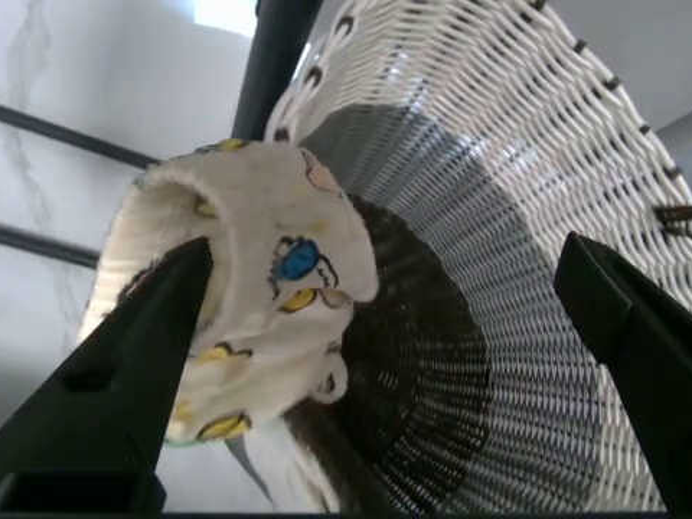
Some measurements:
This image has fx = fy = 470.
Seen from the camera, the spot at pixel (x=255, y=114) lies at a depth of 0.268 m.
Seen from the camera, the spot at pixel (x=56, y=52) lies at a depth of 0.590 m.
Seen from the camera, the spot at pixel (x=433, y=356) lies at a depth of 0.596 m.
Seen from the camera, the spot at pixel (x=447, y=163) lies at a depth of 0.439 m.
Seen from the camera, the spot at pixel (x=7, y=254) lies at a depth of 0.532 m.
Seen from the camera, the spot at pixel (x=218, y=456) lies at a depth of 0.571 m.
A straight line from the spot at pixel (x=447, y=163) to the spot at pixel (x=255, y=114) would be 0.226 m long.
